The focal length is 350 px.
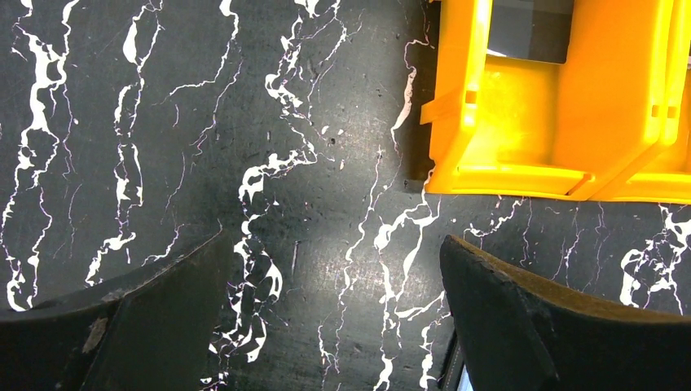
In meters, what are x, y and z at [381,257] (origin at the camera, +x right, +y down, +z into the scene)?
(0.033, 0.045, 0.272)

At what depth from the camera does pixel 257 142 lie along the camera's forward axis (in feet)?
0.839

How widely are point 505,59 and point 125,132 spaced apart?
11.20 inches

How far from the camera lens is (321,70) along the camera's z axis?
256mm

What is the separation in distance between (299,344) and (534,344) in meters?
0.222

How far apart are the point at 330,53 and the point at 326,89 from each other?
26 millimetres

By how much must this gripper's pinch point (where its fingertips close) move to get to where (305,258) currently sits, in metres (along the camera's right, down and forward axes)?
(-0.023, 0.027, 0.117)

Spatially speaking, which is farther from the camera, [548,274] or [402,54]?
[548,274]

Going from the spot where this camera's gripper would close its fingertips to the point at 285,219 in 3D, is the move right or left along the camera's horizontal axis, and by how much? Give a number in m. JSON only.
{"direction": "left", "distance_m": 0.037}

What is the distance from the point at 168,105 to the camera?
0.810 feet

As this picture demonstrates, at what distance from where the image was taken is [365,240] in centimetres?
27.0

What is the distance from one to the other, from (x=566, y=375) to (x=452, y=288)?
0.067 m

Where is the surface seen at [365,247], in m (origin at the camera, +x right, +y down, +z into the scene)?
(0.020, 0.037, 0.270)

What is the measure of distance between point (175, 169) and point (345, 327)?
0.568 ft

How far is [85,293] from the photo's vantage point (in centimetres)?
8.2

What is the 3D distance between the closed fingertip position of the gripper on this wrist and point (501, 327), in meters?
0.074

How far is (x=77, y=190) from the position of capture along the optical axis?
0.805 ft

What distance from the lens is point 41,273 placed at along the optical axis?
9.74 inches

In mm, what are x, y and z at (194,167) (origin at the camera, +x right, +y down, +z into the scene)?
(-104, -23, 252)

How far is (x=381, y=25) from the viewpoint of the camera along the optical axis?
0.258 meters

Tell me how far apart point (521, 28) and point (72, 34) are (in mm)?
319

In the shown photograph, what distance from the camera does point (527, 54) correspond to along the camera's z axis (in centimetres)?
26.3

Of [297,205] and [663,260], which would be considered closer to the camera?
[297,205]

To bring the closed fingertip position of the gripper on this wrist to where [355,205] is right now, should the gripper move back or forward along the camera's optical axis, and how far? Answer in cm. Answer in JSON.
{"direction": "forward", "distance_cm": 11.7}
